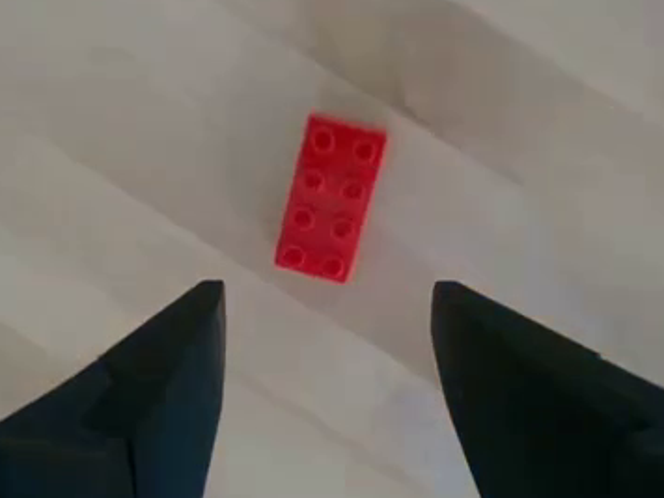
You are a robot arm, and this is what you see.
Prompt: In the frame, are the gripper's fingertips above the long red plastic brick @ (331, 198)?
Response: No.

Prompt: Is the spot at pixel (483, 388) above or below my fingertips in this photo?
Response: The spot at pixel (483, 388) appears below the fingertips in the photo.

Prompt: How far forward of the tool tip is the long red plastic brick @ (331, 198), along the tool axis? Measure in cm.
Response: About 13.8cm along the axis.

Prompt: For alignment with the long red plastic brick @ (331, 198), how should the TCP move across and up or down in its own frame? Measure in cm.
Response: Shift 0.9cm to the right and 3.1cm down.

